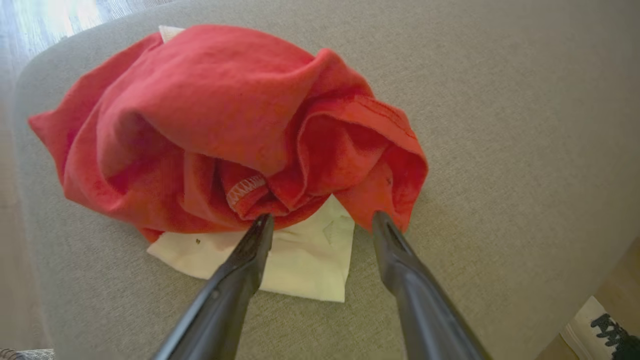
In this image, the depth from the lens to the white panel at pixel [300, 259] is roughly 7 inches.
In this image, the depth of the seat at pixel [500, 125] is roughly 10 inches.
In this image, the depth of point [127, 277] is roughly 7 inches.
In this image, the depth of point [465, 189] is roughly 9 inches.
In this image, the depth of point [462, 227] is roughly 8 inches.
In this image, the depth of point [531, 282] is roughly 8 inches.
